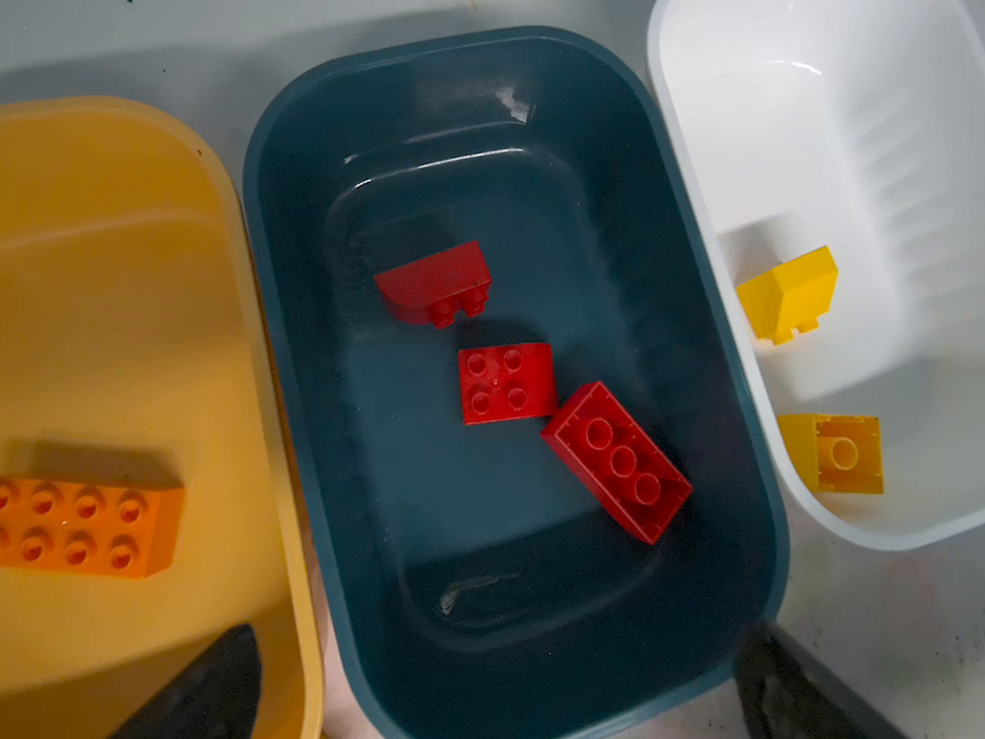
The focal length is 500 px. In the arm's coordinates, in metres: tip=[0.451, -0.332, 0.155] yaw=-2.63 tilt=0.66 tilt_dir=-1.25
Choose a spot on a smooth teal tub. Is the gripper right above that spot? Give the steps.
Smooth teal tub: at (390, 485)
Going straight down, the gripper lands at: (450, 528)
Gap right in the image ≈ -0.026 m
Gap up in the image ≈ 0.018 m
Image right, in the arm's axes = (cos(yaw), sin(yaw)) = (cos(-2.63), sin(-2.63)) = (-0.872, -0.490)
Image up, in the arm's axes = (-sin(yaw), cos(yaw)) = (0.490, -0.872)
Move = gap right × image right + gap up × image up = -0.026 × (-0.872, -0.490) + 0.018 × (0.490, -0.872) = (0.031, -0.003) m
Target = tip + move = (0.451, -0.332) + (0.031, -0.003) = (0.482, -0.335) m
Distance to move = √(0.031² + (-0.003)²) = 0.031 m
Lined up (within 0.02 m)? 0.031 ≥ 0.02, so no
